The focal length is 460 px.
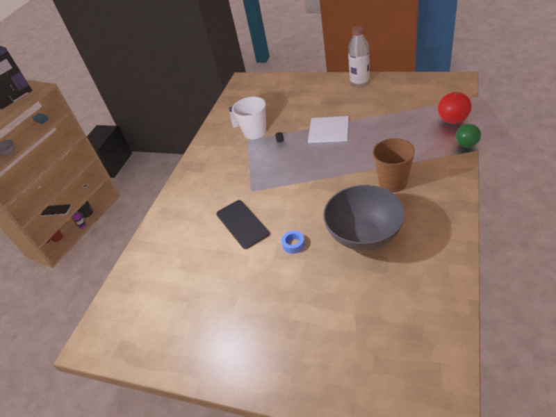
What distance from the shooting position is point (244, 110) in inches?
51.03

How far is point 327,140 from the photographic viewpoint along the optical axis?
4.011 feet

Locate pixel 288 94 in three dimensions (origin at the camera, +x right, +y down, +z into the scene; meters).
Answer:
(0.031, -0.349, 1.418)

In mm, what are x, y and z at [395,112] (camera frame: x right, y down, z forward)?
(323, -264, 1267)

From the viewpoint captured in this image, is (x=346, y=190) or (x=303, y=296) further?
(x=346, y=190)

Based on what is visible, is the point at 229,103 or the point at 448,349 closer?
the point at 448,349

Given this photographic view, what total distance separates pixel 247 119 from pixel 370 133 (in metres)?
0.330

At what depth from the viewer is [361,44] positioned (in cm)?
128.7

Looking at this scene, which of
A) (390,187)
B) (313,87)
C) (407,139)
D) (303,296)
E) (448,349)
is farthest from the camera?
(313,87)

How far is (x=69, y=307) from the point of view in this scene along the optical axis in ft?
7.063

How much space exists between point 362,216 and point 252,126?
420mm

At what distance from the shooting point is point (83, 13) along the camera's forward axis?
227.5 cm

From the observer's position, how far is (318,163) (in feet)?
3.843

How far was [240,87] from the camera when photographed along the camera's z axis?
58.92 inches

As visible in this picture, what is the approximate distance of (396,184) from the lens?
3.398 ft

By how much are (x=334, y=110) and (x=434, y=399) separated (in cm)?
83.0

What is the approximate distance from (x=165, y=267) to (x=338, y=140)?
55.0 cm

